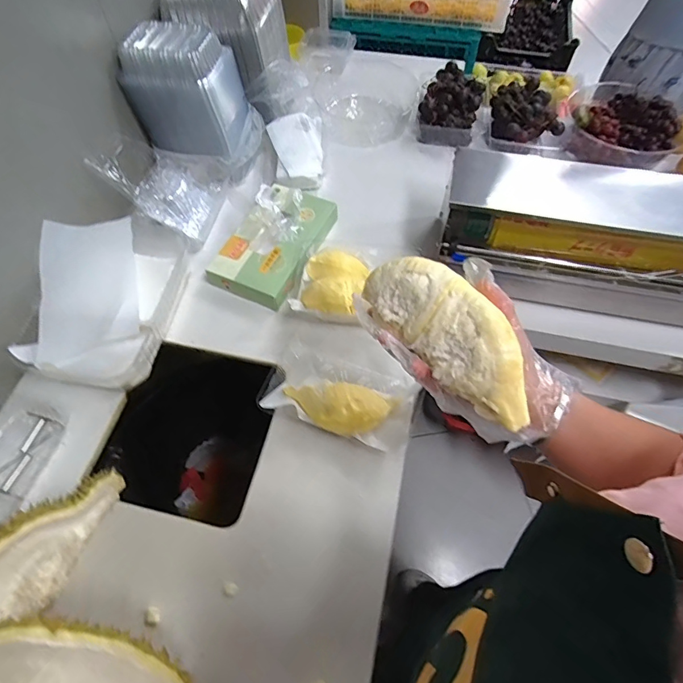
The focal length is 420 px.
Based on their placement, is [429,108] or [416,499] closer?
[429,108]

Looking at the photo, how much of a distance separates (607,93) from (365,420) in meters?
0.974

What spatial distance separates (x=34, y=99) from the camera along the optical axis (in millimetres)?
622

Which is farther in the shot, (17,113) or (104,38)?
(104,38)

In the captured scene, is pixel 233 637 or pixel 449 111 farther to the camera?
pixel 449 111

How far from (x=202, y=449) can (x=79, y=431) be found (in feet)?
2.053

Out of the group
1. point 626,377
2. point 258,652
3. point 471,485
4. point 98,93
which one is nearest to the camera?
point 258,652

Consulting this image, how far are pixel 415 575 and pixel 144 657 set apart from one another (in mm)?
975

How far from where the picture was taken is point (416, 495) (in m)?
1.319

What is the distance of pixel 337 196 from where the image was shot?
2.852ft

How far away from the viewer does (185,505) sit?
1140 millimetres

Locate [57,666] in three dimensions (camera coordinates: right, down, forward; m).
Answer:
(-0.277, 0.317, 0.409)

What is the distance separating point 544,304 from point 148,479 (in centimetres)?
106.6

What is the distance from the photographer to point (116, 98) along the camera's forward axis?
28.57 inches

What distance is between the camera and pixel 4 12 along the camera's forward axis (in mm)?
564

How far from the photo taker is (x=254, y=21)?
0.758m

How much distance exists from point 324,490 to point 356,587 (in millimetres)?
123

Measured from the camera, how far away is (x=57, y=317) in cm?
59.9

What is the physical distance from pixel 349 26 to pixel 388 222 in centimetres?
67.1

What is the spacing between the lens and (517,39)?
1575 millimetres

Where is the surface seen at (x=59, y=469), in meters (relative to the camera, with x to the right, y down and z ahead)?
(-0.404, 0.183, 0.598)

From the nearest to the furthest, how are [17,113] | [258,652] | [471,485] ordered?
1. [258,652]
2. [17,113]
3. [471,485]

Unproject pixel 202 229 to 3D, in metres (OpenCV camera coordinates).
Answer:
(-0.263, -0.211, 0.782)
